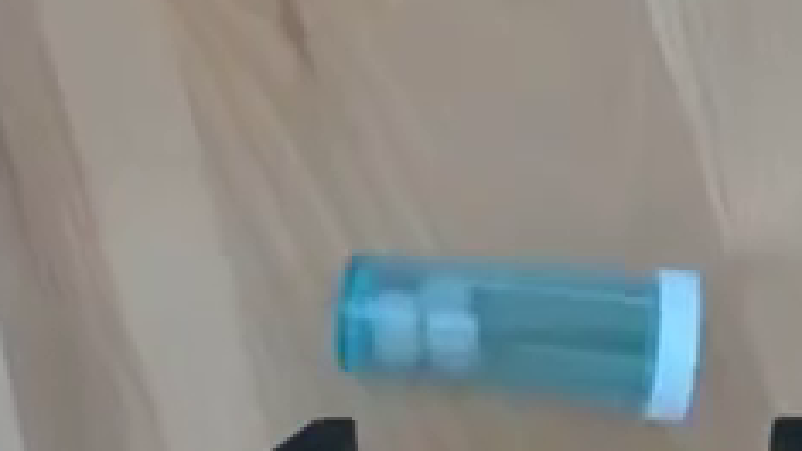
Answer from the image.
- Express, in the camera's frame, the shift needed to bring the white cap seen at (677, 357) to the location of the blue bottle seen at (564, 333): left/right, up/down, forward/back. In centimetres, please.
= left 1.9, then up 0.4, then forward 0.3
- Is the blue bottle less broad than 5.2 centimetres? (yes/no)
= yes
